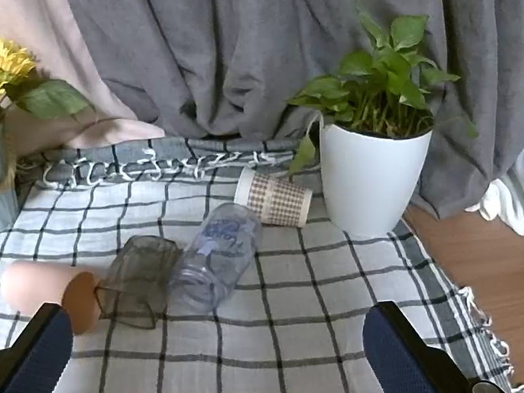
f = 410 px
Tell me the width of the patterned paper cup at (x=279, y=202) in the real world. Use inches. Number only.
2.4
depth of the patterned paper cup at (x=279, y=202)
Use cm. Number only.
49.9
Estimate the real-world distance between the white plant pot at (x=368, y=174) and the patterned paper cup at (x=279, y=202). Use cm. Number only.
11.6
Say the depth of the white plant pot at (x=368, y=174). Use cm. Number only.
43.6
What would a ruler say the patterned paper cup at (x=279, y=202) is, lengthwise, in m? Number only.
0.092
